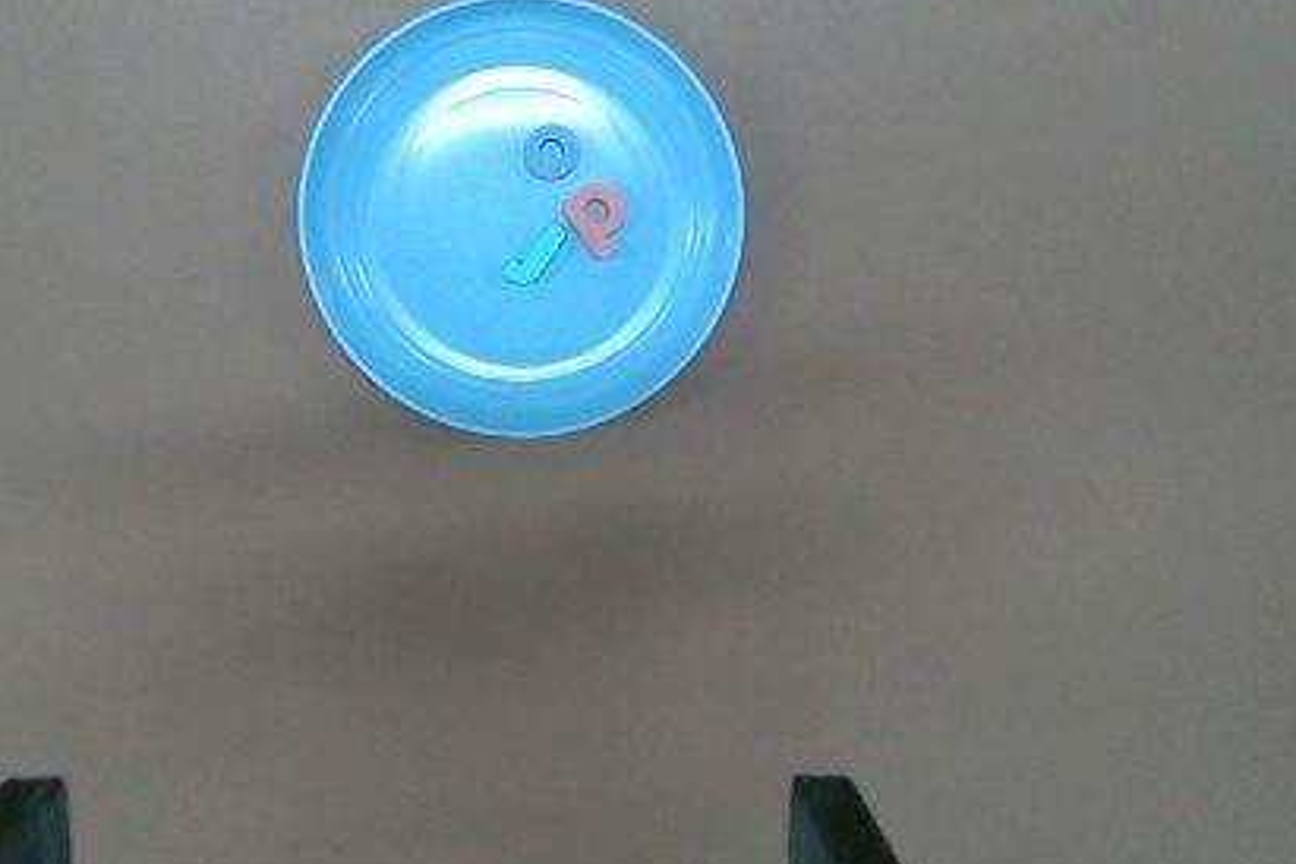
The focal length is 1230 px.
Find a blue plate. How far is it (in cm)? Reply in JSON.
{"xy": [518, 187], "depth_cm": 55.7}
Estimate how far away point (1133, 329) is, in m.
0.576
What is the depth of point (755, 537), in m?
0.591
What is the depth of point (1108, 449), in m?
0.584
